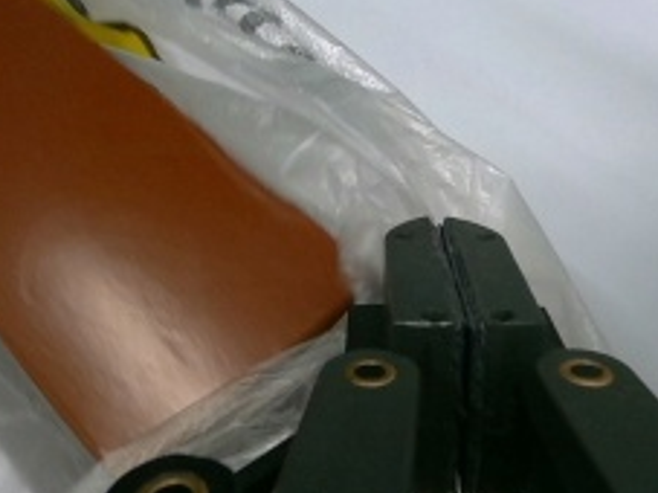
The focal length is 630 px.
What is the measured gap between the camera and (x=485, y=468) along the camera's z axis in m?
0.078

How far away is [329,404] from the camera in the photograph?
67 mm

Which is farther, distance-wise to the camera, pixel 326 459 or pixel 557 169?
pixel 557 169

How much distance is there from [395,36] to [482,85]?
3.9 cm

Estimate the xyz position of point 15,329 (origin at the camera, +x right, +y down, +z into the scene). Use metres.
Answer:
(-0.056, 0.015, 0.119)

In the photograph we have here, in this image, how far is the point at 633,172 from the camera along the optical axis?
19.1 cm

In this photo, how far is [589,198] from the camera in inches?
7.23

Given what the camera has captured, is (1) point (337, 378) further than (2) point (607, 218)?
No

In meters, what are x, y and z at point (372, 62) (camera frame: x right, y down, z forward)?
(0.016, -0.065, 0.219)

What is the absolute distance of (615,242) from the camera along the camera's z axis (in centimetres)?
17.4

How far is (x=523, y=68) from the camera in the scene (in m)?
0.222

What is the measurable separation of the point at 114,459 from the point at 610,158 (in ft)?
0.559

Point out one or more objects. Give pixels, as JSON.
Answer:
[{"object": "film", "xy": [352, 131]}, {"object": "box", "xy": [33, 175]}]

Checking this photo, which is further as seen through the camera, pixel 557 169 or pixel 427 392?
pixel 557 169

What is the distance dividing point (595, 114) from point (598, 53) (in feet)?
0.120

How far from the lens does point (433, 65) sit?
0.221 metres

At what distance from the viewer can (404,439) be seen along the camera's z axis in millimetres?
61

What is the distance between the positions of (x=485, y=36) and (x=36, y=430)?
0.635 ft
